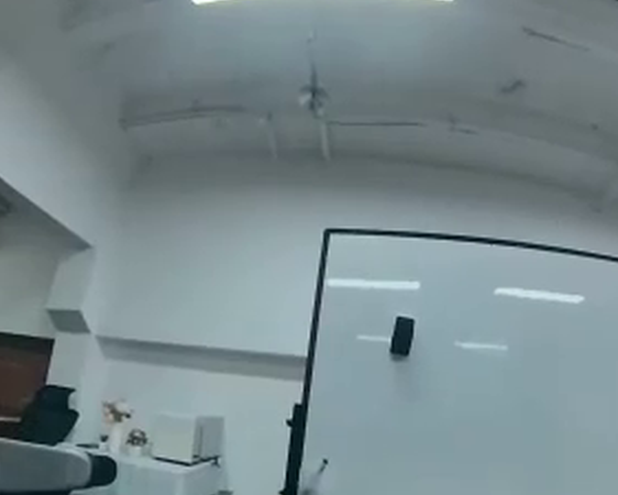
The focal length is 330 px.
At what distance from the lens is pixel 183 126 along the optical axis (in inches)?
110.30

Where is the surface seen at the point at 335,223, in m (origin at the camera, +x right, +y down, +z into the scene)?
(0.192, -0.181, 2.530)

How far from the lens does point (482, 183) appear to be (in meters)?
2.551

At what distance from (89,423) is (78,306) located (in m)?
0.890

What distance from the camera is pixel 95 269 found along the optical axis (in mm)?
2518

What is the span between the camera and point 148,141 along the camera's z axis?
297.6 cm

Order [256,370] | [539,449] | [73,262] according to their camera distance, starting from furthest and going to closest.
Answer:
[73,262], [256,370], [539,449]

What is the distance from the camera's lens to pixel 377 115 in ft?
7.868

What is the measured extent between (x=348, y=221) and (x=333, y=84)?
1010 mm

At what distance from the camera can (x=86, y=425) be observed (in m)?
2.098

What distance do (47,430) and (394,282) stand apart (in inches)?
88.77

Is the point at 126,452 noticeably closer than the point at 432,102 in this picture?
Yes

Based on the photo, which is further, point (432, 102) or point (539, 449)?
point (432, 102)

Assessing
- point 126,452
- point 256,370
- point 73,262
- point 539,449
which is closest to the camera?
point 539,449

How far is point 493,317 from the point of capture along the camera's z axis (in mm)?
908

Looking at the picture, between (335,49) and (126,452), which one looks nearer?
(126,452)

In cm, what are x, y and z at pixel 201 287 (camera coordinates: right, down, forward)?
(-79.2, 26.7, 244.7)

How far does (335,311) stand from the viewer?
3.280 ft

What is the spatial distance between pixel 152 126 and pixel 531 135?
293.5 centimetres

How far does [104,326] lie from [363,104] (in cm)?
255.3

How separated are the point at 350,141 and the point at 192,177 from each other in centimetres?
136.4

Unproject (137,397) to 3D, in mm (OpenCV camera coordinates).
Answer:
(-1315, 1036, 2222)

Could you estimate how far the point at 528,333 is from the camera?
34.06 inches
